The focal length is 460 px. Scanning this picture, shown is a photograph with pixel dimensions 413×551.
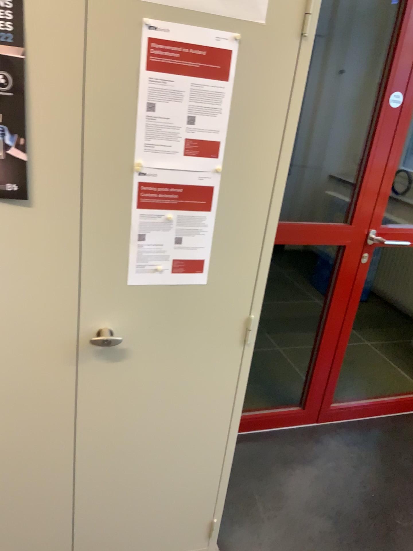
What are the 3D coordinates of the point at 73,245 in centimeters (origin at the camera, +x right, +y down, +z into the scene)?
(-31, -6, 108)

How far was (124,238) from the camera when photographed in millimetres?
1107

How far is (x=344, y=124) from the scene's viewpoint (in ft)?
15.3

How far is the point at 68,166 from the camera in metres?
1.00

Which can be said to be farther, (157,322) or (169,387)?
(169,387)

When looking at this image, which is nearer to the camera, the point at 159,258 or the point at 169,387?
the point at 159,258

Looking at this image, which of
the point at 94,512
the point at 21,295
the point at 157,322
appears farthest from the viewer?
the point at 94,512

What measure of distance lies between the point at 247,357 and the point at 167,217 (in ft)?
1.64

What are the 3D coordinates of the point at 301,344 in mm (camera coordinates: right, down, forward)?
(663, 520, 3203)

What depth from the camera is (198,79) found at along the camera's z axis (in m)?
1.01

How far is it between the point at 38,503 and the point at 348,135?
4.32 meters

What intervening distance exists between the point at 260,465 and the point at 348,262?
101cm

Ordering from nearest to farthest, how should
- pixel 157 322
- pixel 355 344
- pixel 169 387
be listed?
pixel 157 322 → pixel 169 387 → pixel 355 344

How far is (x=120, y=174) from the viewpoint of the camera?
1.04 metres

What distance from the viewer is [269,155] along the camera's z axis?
113cm

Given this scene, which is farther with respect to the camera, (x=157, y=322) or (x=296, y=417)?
(x=296, y=417)

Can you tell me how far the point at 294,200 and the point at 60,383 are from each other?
3798 mm

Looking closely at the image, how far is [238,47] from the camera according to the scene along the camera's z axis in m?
1.01

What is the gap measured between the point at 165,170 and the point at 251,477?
1.54 m

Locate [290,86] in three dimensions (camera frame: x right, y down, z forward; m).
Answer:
(0.20, -0.42, 1.07)

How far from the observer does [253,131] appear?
1096 millimetres

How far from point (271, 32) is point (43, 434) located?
1166 millimetres

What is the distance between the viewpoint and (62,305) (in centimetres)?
113
